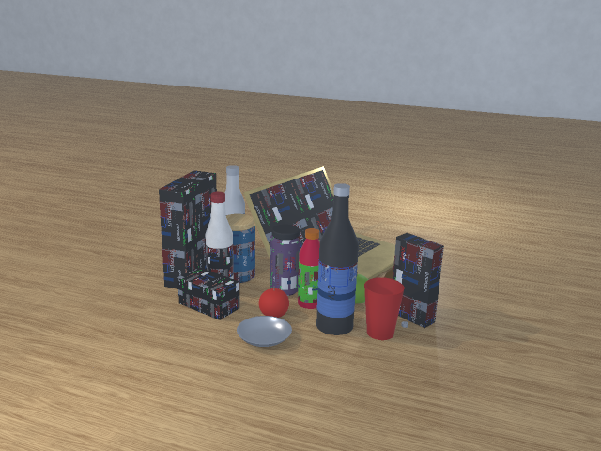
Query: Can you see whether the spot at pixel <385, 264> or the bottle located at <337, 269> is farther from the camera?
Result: The spot at pixel <385, 264>
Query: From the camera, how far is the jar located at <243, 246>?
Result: 1.40 m
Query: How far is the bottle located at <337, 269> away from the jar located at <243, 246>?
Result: 0.30 m
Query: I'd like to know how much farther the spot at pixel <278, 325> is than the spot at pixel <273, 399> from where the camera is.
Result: 0.21 m
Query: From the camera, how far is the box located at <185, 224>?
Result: 1.34 m
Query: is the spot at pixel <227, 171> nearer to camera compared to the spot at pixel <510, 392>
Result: No
